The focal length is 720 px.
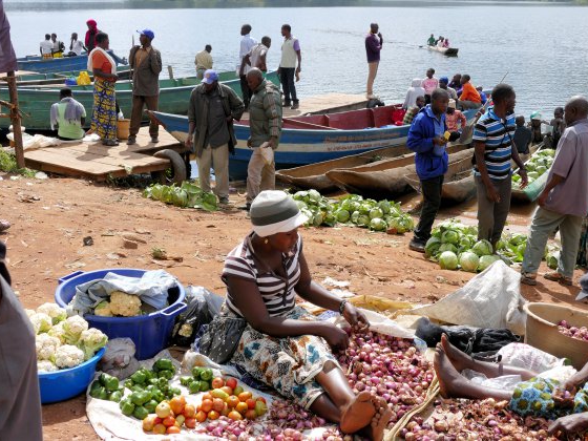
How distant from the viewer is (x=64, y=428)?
11.8 feet

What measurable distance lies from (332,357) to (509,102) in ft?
12.2

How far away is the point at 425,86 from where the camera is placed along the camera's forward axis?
15324 mm

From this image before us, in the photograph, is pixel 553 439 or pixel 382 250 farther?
pixel 382 250

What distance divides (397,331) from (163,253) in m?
2.65

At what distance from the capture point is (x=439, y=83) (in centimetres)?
1554

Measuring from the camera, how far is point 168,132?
39.0 feet

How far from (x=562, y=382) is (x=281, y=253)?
1667 millimetres

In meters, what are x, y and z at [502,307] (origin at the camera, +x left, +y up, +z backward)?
(-1.47, -0.61, -5.04)

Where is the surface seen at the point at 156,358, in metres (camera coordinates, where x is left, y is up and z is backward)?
(0.83, -0.84, -4.34)

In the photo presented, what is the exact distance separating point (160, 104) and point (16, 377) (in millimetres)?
14212

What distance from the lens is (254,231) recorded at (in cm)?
400

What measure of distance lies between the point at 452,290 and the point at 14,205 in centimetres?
467

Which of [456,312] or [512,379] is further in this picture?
[456,312]

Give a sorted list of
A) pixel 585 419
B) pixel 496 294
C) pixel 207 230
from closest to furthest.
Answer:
pixel 585 419 → pixel 496 294 → pixel 207 230

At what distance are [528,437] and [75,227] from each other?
5.04 metres

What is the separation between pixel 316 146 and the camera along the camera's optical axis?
500 inches

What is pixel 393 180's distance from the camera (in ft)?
37.2

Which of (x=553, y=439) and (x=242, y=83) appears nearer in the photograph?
(x=553, y=439)

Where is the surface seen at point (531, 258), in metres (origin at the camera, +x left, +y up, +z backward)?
(-2.18, -0.35, -6.53)

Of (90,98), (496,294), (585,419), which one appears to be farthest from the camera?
(90,98)

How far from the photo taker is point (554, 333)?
14.3 ft

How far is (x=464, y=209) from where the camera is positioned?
37.7ft
